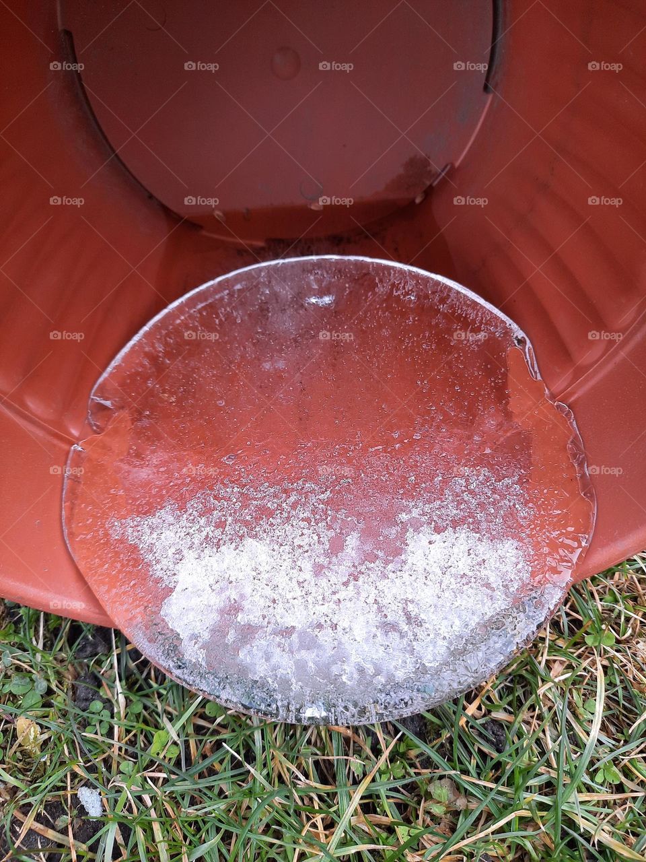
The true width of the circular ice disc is 0.245 m.
